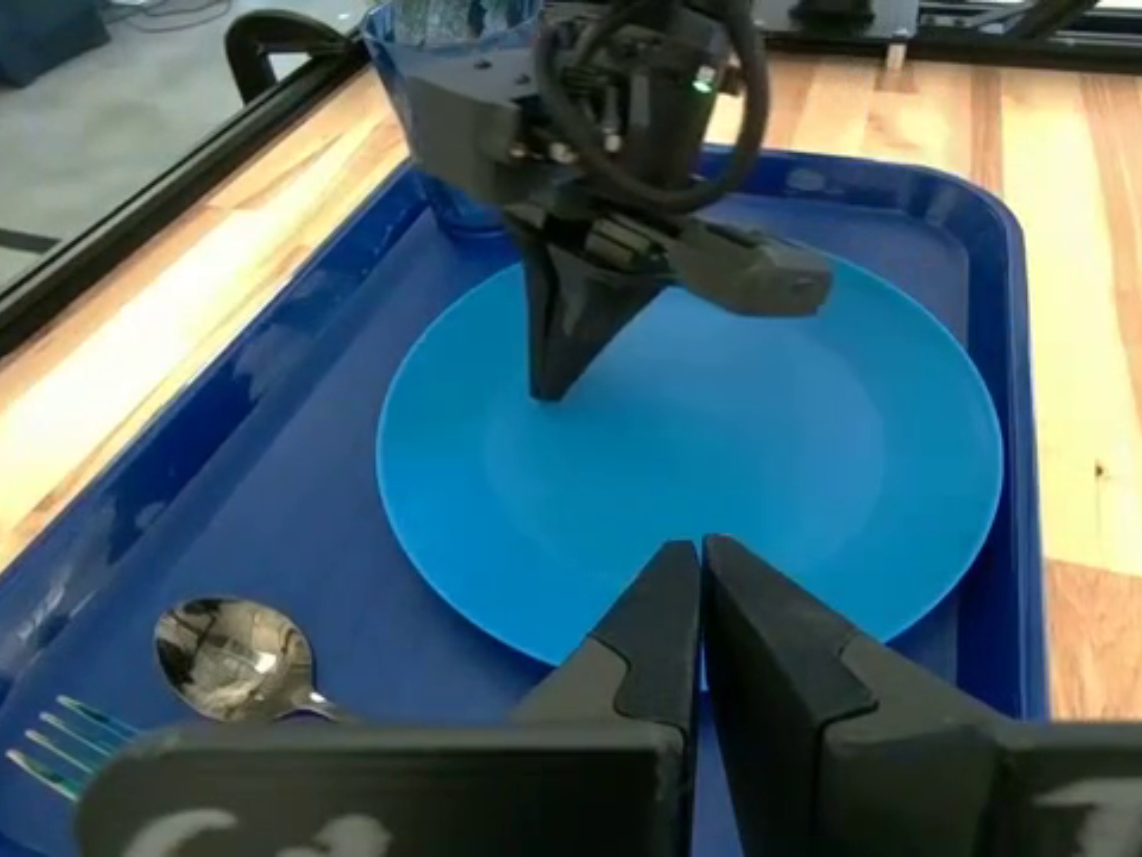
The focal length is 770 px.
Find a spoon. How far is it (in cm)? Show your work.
Pixel: (227, 655)
Opposite edges: (160, 662), (313, 658)
Apparent size = √((313 − 160)² + (662 − 658)²) = 153 px
Real size ≈ 4.9 cm
Distance = focal length × real size ÷ apparent size = 770 × 4.9 ÷ 153 = 24.7 cm
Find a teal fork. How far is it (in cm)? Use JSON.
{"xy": [55, 739], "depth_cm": 25.8}
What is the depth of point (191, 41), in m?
3.001
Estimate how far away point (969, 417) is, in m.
0.305
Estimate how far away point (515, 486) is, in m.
0.318
